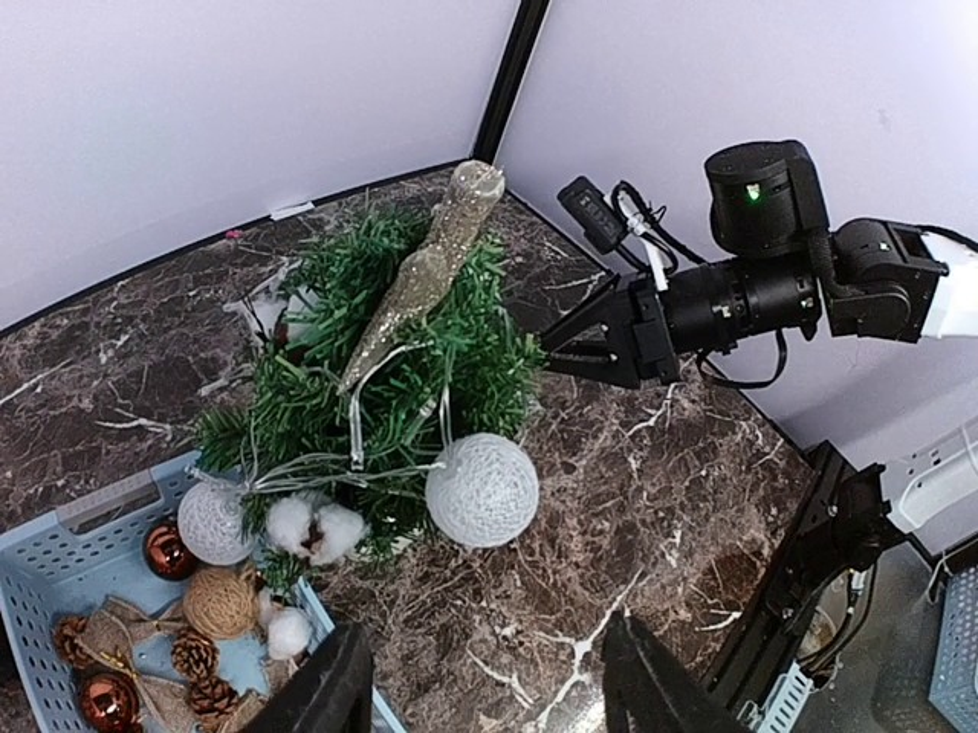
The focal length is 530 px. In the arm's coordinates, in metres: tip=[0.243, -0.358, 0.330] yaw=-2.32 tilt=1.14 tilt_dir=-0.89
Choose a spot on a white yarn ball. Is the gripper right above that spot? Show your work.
White yarn ball: at (483, 497)
Spot straight below the gripper: (365, 708)
Error right in the picture ≈ 0.023 m
Error up in the picture ≈ 0.075 m
Picture right, in the arm's axes = (cos(yaw), sin(yaw)) = (cos(-2.32), sin(-2.32)) = (-0.681, -0.732)
Picture up, in the arm's axes = (-sin(yaw), cos(yaw)) = (0.732, -0.681)
Move = error right × picture right + error up × picture up = 0.023 × (-0.681, -0.732) + 0.075 × (0.732, -0.681) = (0.039, -0.068) m
New position = tip + move = (0.243, -0.358) + (0.039, -0.068) = (0.282, -0.426) m
Distance to move = √(0.039² + (-0.068)²) = 0.078 m
Lined up (within 0.02 m)? 0.078 ≥ 0.02, so no
